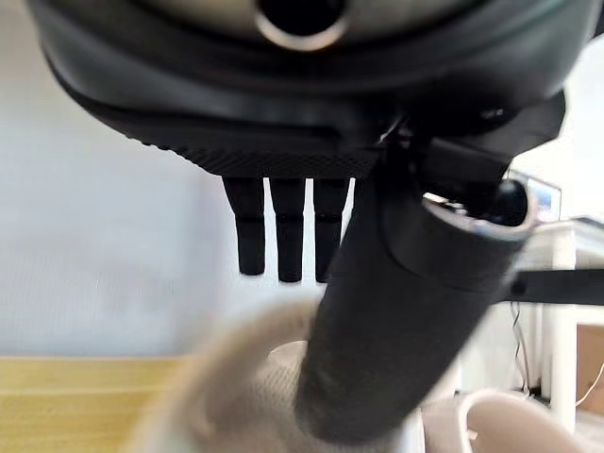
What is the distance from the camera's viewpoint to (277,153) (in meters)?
0.070

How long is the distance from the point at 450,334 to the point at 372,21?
61mm

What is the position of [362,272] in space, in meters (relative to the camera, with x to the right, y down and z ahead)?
(0.011, 0.008, 0.063)

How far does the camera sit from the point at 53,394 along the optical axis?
0.169m

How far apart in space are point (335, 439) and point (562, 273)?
14.5 centimetres

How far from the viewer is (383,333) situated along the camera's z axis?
0.066 m

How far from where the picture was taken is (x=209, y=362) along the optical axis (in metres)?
0.137

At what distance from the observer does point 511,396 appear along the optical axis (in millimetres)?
148

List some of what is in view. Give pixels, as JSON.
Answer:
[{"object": "blurred slipper", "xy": [255, 395]}]

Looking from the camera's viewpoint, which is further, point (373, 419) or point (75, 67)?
point (373, 419)

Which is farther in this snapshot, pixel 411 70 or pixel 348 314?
pixel 348 314

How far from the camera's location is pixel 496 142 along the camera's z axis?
5.2 centimetres

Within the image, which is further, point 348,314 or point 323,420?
point 323,420

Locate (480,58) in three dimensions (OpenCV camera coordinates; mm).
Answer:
(24, -26, 41)

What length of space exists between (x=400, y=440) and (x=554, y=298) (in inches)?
4.64

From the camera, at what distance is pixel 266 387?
5.57 inches

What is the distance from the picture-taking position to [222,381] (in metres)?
0.138
